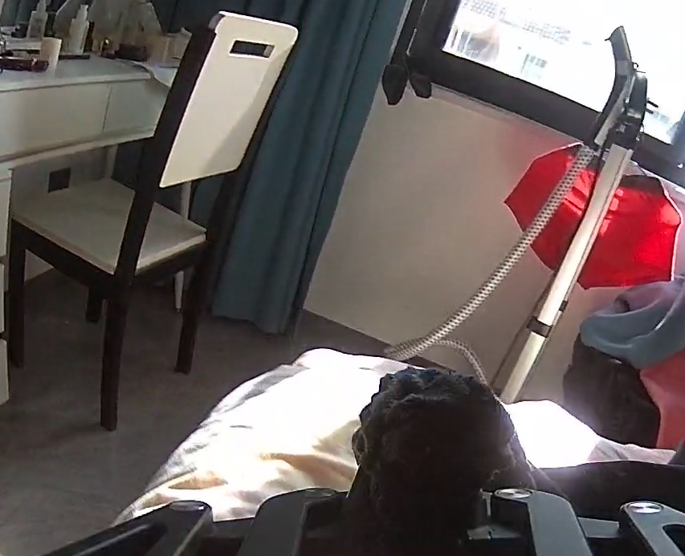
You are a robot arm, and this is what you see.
Measured from the camera, the closer of the spot at pixel (606, 190) and the spot at pixel (460, 200) is the spot at pixel (606, 190).
From the viewpoint, the spot at pixel (517, 89) is farther than the steamer pole @ (579, 244) by approximately 0.53 m.
Judging by eye, the white chair @ (185, 164) is 1.21 m from the camera.
